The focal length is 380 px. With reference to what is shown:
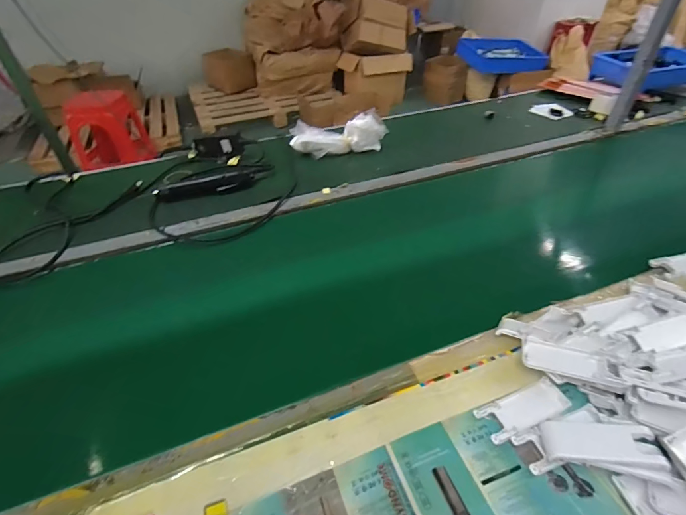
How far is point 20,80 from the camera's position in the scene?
1.172 metres

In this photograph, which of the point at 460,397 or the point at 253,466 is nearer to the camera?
the point at 253,466

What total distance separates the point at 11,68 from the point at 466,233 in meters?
1.437

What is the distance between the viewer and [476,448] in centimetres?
39.7

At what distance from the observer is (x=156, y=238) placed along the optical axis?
70.3 centimetres

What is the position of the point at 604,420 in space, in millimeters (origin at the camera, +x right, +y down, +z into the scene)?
(275, 172, 396)

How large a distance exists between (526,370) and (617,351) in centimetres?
10.0

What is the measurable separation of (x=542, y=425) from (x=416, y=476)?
14.8cm

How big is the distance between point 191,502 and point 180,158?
0.799 m

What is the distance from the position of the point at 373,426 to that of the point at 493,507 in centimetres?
13.5

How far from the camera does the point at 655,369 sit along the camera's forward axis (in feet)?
1.342

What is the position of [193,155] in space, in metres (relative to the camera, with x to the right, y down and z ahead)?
(-0.378, -0.257, 0.950)

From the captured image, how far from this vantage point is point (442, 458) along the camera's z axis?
0.389 m

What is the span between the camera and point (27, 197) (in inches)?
33.74

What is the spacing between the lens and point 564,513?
1.163 ft

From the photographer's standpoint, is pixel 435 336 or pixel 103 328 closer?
pixel 103 328

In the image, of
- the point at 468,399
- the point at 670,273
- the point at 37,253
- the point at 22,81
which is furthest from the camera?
the point at 22,81

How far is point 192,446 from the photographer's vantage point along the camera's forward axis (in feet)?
1.347

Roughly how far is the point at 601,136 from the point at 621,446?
886 mm

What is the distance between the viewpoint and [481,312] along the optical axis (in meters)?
0.787

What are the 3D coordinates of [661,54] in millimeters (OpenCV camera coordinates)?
(1074, -685, 1265)

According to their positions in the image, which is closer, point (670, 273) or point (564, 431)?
point (564, 431)

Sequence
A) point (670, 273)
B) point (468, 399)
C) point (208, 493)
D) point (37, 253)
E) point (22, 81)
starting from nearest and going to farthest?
point (208, 493) → point (468, 399) → point (670, 273) → point (37, 253) → point (22, 81)
